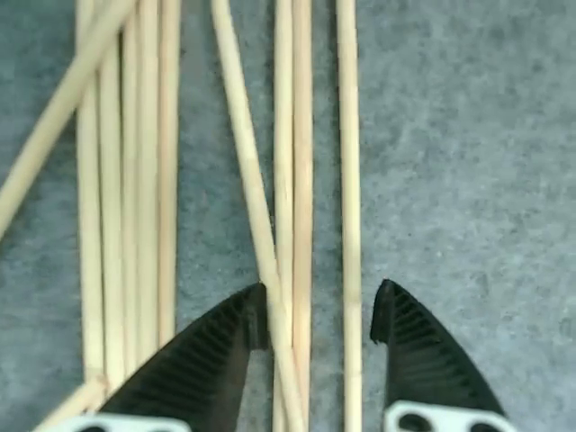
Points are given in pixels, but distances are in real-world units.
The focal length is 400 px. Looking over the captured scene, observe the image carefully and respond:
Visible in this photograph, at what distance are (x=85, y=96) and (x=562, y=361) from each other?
179 millimetres

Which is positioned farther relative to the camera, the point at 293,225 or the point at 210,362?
the point at 293,225

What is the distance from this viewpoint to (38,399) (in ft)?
0.411

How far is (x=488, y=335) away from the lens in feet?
0.459

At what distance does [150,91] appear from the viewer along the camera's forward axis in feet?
0.383

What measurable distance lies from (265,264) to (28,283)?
7.2 cm

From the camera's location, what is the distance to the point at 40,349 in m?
0.124

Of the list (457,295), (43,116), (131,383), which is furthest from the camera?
(457,295)

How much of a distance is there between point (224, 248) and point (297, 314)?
0.031 meters

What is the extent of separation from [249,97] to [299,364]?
84 mm

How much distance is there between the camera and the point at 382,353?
13.6 centimetres

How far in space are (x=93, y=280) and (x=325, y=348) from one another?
7.5 cm

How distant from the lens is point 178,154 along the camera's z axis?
12.5 cm

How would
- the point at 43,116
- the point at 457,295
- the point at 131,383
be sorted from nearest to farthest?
the point at 131,383, the point at 43,116, the point at 457,295

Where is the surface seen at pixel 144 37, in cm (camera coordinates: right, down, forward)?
(-4.3, -5.1, 11.6)

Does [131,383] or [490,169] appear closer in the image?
[131,383]

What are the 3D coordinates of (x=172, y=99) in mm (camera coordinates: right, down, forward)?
(-36, -34, 118)

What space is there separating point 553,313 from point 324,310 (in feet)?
0.266

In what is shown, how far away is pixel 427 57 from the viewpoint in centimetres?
13.0

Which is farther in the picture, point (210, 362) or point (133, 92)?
point (133, 92)

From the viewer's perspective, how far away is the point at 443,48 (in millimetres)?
131

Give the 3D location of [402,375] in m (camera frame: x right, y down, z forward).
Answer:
(0.022, 0.034, 0.086)

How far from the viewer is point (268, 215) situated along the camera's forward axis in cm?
12.2
